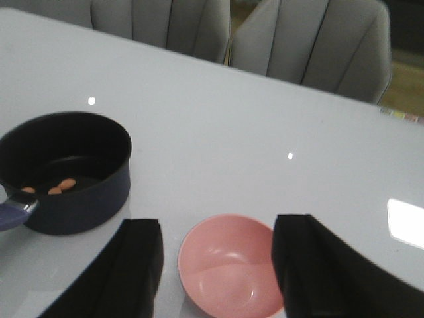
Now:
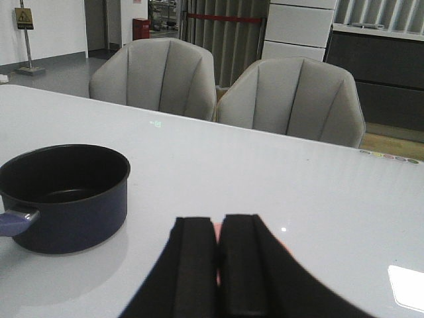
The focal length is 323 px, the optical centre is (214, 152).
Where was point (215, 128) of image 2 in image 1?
[226, 75]
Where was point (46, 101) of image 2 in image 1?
[43, 32]
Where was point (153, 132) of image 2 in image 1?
[159, 78]
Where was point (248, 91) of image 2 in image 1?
[266, 25]
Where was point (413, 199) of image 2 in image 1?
out of view
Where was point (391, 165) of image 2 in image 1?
[412, 129]
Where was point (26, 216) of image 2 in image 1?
[25, 208]
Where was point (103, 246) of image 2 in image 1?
[107, 225]
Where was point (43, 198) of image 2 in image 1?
[45, 167]
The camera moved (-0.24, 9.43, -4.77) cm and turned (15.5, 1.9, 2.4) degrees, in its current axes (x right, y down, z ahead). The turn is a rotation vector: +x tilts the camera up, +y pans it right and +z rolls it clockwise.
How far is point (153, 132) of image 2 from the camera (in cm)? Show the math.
Match in image 1: (159, 78)
Lens distortion: small
With the camera's turn undone = (159, 78) rotated by (-15.5, -1.9, -2.4) degrees = (148, 169)
Shift in y = 169 - 132 = 37 px
Pixels from centre = 169 - 152 = 17 px
Depth = (focal length * move down - pixels from centre * move ahead) / shift = (323 * 9.43 - 17 * (-4.77)) / 37 = (3045.89 - (-81.09)) / 37 = 3126.98 / 37 = 84.5 cm
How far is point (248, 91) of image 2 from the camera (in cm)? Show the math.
Match in image 1: (266, 25)
Lens distortion: small
With the camera's turn undone = (266, 25) rotated by (-15.5, -1.9, -2.4) degrees = (249, 117)
Shift in y = 117 - 91 = 26 px
Pixels from centre = 117 - 152 = -35 px
Depth = (focal length * move down - pixels from centre * move ahead) / shift = (323 * 9.43 - (-35) * (-4.77)) / 26 = (3045.89 - 166.95) / 26 = 2878.94 / 26 = 110.7 cm
